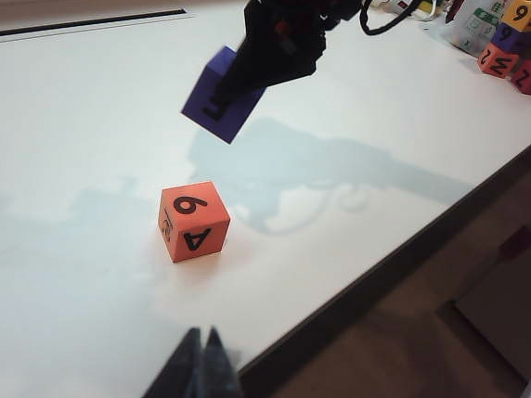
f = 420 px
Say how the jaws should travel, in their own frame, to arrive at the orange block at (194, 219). 38 millimeters to the left; 138 millimeters down; 247 millimeters forward
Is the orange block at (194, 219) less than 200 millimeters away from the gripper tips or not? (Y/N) N
